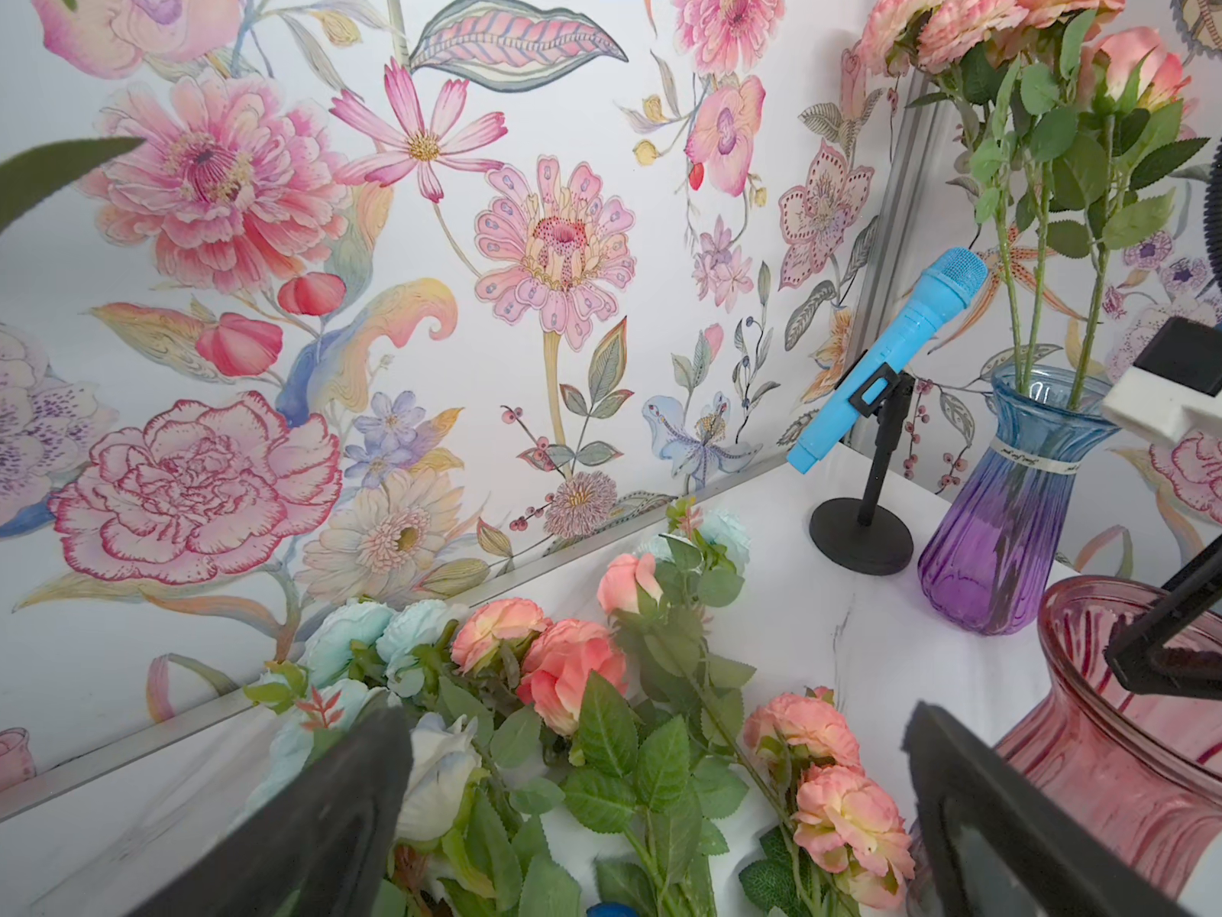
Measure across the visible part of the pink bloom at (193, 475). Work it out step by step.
Actual size ≈ 12.4 cm
Endpoints: (175, 404), (220, 575)
Apparent size = √((220 - 175)² + (575 - 404)²) = 177 px
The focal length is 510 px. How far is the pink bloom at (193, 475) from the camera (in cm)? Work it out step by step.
Distance = focal length · actual size / apparent size = 510 · 12.4 / 177 = 35.7 cm
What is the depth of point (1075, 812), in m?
0.21
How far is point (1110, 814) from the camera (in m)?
0.20
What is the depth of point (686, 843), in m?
0.30
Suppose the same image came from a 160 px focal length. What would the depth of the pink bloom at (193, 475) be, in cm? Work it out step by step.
Distance = focal length · actual size / apparent size = 160 · 12.4 / 177 = 11.2 cm
